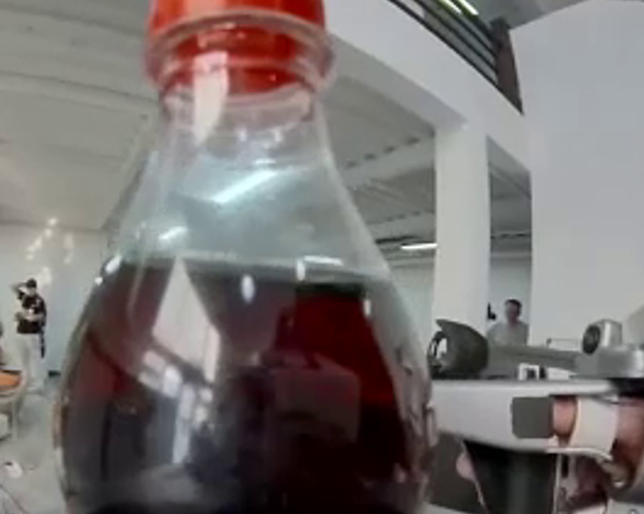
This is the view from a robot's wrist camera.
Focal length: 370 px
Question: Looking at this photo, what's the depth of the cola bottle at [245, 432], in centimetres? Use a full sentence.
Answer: The cola bottle at [245, 432] lies at roughly 4.9 cm from the camera.

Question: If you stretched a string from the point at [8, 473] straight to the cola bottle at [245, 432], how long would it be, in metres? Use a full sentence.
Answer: The vector from the point at [8, 473] to the cola bottle at [245, 432] has a length of 3.390 m.

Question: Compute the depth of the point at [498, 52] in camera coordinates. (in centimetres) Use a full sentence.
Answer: In this image, the depth of the point at [498, 52] is roughly 284.4 cm.

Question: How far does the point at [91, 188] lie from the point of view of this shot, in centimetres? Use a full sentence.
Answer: The point at [91, 188] appears at a camera distance of 369.2 cm.

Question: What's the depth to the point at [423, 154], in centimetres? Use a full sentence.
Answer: The point at [423, 154] is at a depth of 333.1 cm.

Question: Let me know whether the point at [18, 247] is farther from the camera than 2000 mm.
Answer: Yes

